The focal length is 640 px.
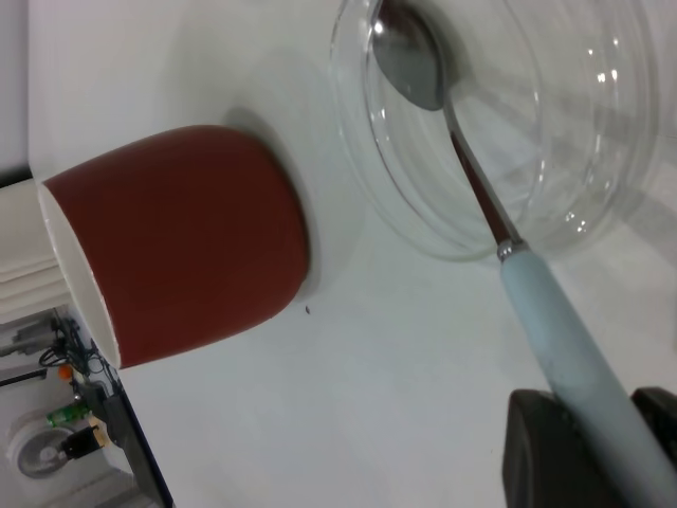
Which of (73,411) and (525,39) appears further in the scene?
(73,411)

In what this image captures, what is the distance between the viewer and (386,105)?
0.654 ft

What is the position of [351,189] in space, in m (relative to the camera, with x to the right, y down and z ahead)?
(0.007, -0.026, 0.235)

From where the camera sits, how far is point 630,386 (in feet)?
0.53

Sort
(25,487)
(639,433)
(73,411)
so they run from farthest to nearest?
1. (25,487)
2. (73,411)
3. (639,433)

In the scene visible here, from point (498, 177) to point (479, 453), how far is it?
0.11m

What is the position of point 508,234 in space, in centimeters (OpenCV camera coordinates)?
(3.5, -0.5, 13.0)

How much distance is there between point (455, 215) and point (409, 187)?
0.02 m

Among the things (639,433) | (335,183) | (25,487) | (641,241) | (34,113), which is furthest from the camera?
(25,487)

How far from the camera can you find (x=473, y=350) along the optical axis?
0.21m

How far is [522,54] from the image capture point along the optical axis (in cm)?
15.2

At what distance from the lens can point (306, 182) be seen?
261mm

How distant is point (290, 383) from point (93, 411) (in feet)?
6.17

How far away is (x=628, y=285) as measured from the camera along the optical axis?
0.15 m

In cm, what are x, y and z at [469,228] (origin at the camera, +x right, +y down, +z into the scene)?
(4.0, -0.9, 19.0)

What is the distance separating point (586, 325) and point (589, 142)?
4.9 centimetres

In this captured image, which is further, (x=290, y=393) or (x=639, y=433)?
(x=290, y=393)

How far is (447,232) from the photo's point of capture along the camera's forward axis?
19.9 cm

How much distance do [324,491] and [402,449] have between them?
0.12m

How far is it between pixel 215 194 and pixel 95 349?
136.7 centimetres

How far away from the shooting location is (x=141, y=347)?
0.816 ft

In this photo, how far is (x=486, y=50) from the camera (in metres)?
0.16

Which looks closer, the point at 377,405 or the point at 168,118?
the point at 377,405
